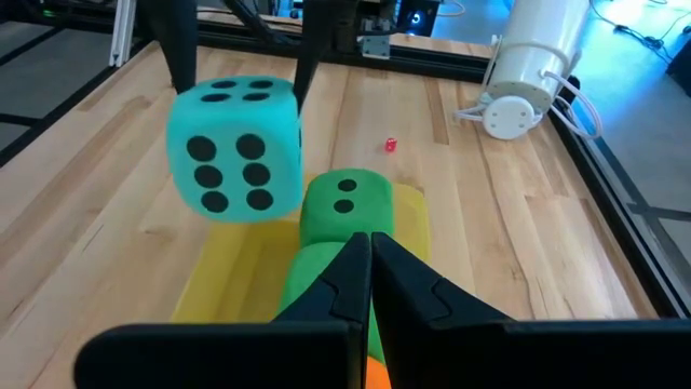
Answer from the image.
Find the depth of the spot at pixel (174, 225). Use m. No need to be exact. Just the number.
0.37
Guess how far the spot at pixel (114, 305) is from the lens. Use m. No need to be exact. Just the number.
0.31
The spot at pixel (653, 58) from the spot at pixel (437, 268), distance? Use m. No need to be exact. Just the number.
4.24
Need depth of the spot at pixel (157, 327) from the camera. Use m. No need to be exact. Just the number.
0.04
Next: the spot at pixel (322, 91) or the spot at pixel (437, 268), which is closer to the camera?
spot at pixel (437, 268)
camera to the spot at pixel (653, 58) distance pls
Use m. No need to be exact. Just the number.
3.26
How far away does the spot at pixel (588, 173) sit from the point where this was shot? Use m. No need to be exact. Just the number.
0.48
